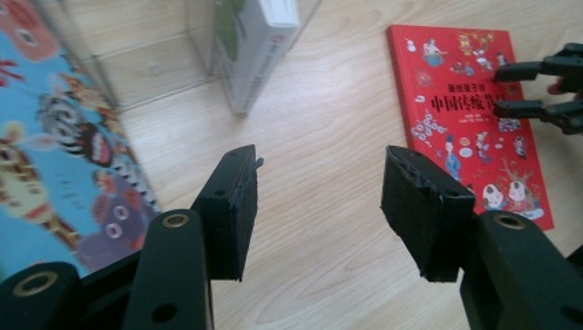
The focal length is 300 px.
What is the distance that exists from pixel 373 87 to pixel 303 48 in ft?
0.272

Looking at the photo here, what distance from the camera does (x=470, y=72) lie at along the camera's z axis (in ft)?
1.118

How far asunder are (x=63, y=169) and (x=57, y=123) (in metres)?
0.030

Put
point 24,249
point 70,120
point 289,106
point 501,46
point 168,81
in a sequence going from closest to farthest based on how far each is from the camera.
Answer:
point 24,249 < point 70,120 < point 168,81 < point 289,106 < point 501,46

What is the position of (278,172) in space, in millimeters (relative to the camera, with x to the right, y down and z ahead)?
(-12, 7, 267)

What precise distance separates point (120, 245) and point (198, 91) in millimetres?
141

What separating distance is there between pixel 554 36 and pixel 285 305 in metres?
0.503

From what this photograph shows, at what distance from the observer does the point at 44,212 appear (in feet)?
0.437

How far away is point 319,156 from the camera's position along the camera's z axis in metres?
0.281

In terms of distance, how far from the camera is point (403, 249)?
294mm

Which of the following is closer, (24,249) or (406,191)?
(406,191)

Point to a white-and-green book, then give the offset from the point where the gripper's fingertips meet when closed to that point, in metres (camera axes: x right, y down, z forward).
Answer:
(257, 47), offset (-0.027, -0.070, 0.045)

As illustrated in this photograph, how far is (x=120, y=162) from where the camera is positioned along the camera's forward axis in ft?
0.676

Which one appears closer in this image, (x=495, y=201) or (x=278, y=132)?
(x=278, y=132)

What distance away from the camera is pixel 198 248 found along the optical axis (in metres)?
0.061

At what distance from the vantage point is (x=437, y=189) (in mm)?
74

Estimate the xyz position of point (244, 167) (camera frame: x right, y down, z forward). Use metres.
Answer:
(-0.015, 0.001, 0.092)

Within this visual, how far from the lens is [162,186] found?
0.237 metres
